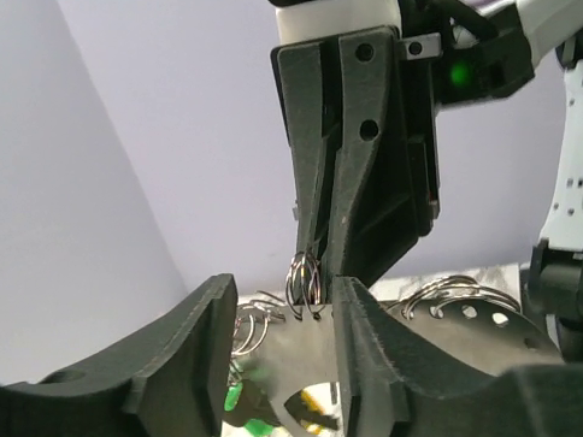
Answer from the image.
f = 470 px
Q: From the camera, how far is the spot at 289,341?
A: 17.9 cm
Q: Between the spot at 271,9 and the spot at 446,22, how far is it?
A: 54.5 cm
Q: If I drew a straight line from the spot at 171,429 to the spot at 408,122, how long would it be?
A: 17.9 cm
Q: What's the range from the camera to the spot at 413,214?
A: 22.3 cm
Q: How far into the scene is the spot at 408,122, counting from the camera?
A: 22.6 cm
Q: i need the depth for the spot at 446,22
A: 29.8 cm
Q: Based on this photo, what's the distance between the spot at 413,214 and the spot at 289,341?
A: 8.8 cm
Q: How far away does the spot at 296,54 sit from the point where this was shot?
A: 20.9 cm
